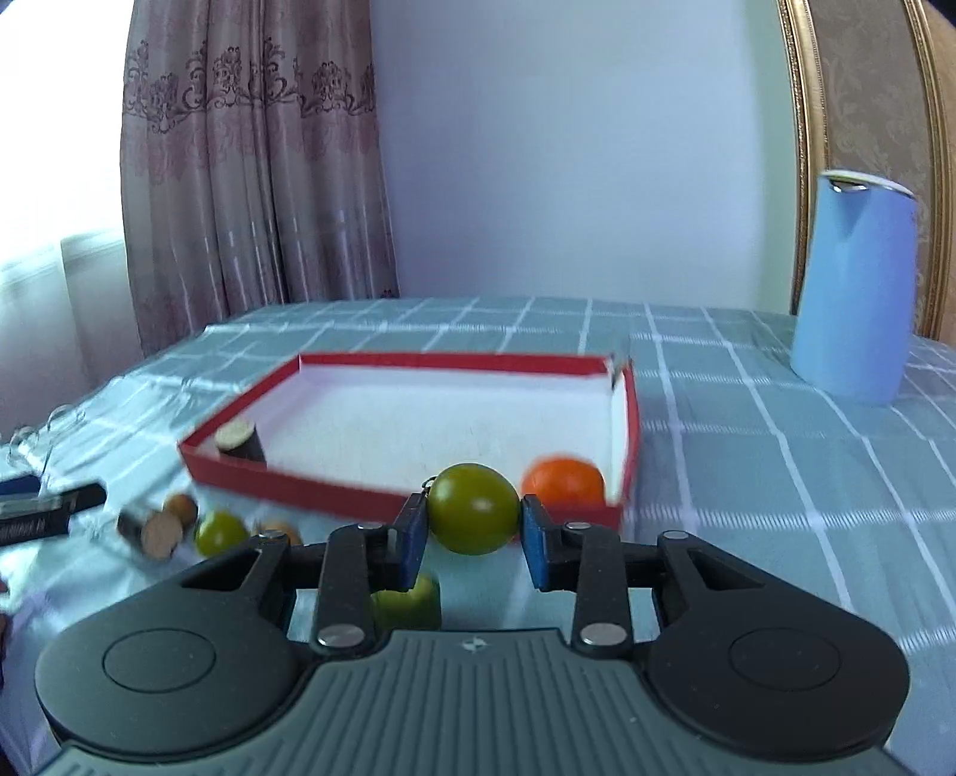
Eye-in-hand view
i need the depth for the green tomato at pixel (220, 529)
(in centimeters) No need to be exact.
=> Approximately 22 centimeters.
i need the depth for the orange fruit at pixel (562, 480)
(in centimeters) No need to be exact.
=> Approximately 23 centimeters.
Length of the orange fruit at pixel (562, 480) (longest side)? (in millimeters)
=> Approximately 44 millimeters.
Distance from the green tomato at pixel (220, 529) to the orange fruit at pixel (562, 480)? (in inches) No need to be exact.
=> Approximately 8 inches.
